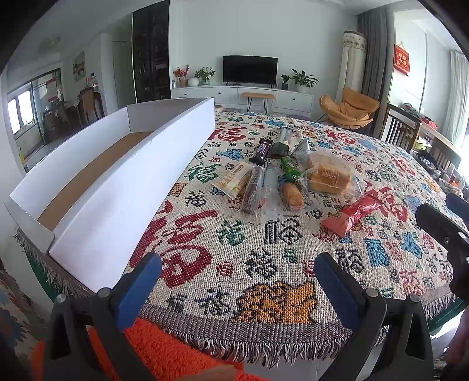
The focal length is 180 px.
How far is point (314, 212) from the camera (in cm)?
25.5
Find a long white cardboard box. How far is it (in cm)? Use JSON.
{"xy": [132, 182], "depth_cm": 18.0}
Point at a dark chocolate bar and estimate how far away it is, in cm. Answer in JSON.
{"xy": [261, 151], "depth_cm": 36.1}
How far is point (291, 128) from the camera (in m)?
0.542
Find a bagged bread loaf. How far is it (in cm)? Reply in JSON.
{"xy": [328, 174], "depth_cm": 25.5}
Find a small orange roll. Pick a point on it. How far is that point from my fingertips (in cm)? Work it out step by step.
Where the fingertips would meet: at (236, 248), depth ≈ 13.1 cm
Small orange roll: at (292, 195), depth ≈ 25.2 cm
Forward = object depth - fingertip depth = 25.2 - 13.1 = 12.1 cm
Right of the fingertips ≈ 7.9 cm
Down from the fingertips ≈ -4.4 cm
Straight-line distance = sqrt(forward^2 + right^2 + down^2) = sqrt(12.1^2 + 7.9^2 + (-4.4)^2) = 15.1 cm
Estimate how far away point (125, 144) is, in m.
0.432
